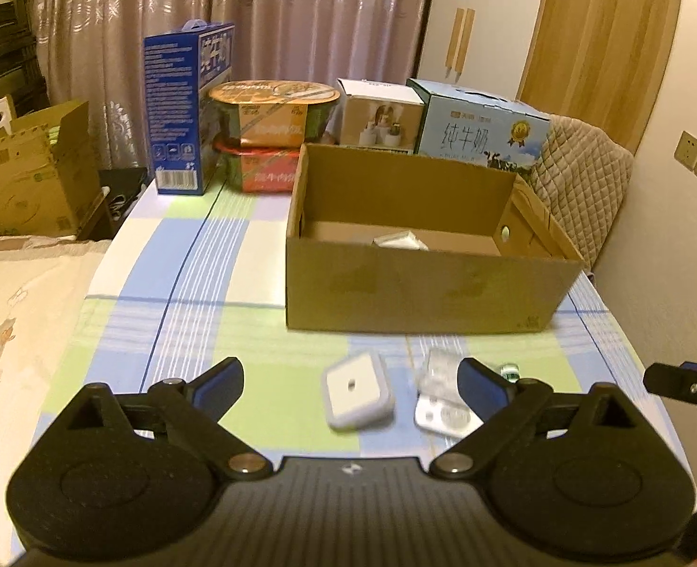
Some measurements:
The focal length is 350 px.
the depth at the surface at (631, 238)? 82.2 centimetres.
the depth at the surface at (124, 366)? 31.9 centimetres.
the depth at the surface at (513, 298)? 37.1 centimetres.
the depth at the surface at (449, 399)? 32.7 centimetres.
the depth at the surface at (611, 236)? 90.5 centimetres.
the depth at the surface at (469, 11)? 78.5 centimetres.
